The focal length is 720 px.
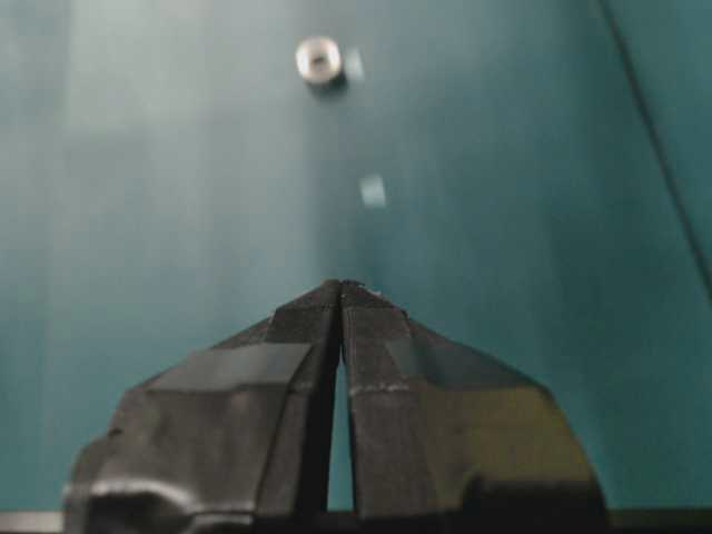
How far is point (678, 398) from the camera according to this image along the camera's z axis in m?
0.320

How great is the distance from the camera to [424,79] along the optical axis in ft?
1.340

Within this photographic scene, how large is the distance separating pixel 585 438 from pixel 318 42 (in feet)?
0.883

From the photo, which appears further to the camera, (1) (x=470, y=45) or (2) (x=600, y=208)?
(1) (x=470, y=45)

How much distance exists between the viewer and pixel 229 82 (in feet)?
1.422

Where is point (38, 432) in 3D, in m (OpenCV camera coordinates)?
(-0.159, 0.079, 0.369)

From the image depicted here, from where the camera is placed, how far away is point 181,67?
0.445m

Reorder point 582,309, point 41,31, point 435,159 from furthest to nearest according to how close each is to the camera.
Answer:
1. point 41,31
2. point 435,159
3. point 582,309

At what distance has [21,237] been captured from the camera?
1.372 ft

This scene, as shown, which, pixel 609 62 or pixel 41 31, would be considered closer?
pixel 609 62

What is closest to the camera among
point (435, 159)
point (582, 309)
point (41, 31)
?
point (582, 309)

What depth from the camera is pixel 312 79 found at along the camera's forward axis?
42.3 centimetres

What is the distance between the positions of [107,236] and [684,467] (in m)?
0.314

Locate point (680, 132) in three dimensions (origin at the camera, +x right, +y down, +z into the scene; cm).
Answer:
(16.8, -7.4, 36.9)

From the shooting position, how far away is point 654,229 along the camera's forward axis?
0.352 m

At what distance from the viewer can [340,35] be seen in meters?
0.432

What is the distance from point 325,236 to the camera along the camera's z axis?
381 millimetres

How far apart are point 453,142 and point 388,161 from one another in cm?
3.6

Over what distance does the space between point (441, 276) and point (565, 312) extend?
62 mm

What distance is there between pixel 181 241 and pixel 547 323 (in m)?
0.198

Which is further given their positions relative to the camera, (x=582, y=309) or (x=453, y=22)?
(x=453, y=22)

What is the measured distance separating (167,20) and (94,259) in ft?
0.550

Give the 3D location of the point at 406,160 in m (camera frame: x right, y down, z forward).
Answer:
(0.030, -0.063, 0.390)
